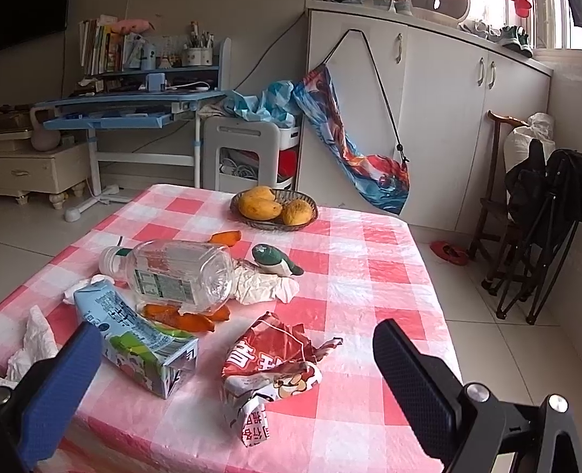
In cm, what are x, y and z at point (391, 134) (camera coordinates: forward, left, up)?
(126.2, -41.7, 40.8)

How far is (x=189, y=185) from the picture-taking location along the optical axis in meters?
1.633

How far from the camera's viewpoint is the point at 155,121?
3.269ft

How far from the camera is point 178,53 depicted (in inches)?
52.33

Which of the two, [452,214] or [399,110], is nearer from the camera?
[399,110]

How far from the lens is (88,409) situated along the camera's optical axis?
0.192 meters

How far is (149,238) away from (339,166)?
1016 mm

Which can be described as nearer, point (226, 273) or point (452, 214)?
point (226, 273)

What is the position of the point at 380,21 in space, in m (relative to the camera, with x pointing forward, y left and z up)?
(1.070, -0.385, 0.827)

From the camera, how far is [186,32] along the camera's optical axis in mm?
1318

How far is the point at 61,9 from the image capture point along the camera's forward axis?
46.22 inches

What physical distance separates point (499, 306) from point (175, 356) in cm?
121.3

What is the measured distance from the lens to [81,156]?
1.411 m

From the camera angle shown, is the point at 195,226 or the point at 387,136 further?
the point at 387,136

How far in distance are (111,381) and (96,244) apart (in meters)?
0.243

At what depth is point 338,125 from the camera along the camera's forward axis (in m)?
1.220

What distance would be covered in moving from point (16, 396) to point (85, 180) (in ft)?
6.083
